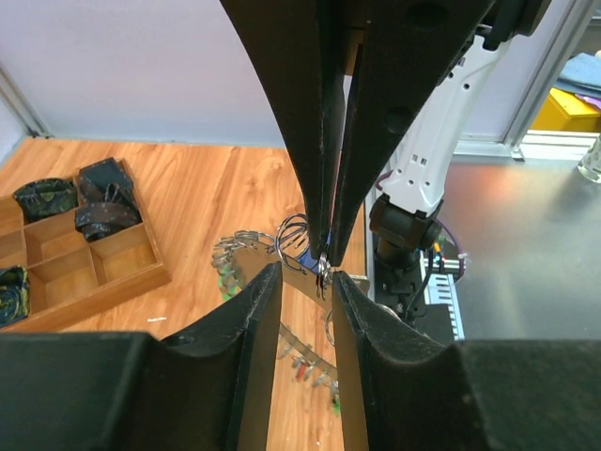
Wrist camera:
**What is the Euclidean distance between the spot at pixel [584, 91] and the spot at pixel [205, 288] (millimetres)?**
1144 millimetres

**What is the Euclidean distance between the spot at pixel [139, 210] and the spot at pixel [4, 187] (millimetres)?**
326 millimetres

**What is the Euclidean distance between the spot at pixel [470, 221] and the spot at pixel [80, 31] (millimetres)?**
758 millimetres

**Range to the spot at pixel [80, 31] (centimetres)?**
64.2 centimetres

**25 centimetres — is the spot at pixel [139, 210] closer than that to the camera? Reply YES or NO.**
NO

